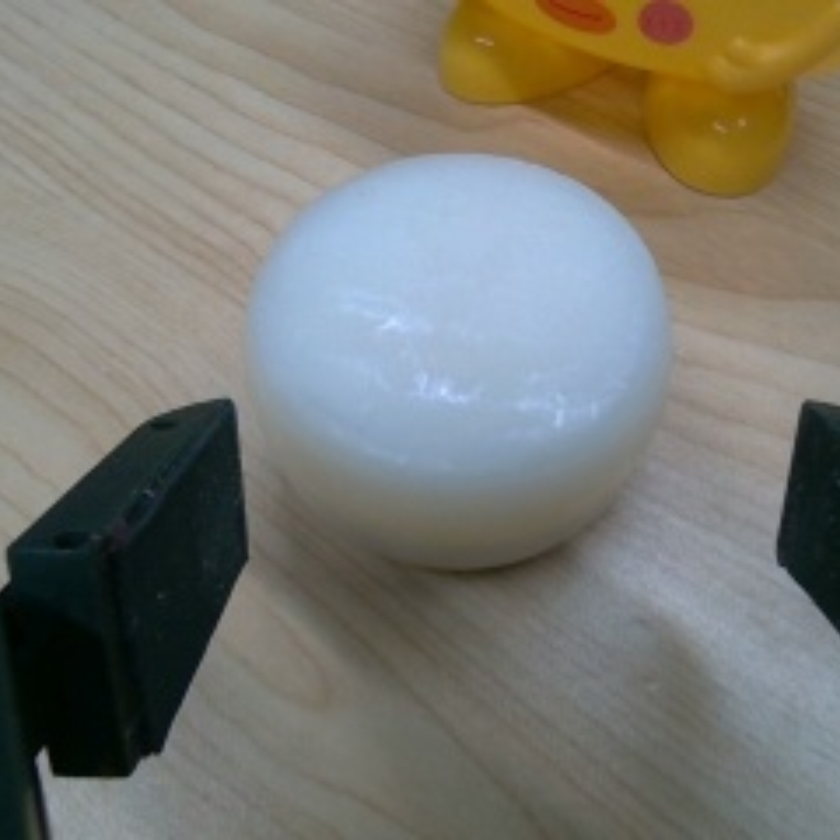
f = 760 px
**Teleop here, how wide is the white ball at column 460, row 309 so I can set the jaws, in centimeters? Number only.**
6.0

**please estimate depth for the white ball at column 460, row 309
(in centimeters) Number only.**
10.8

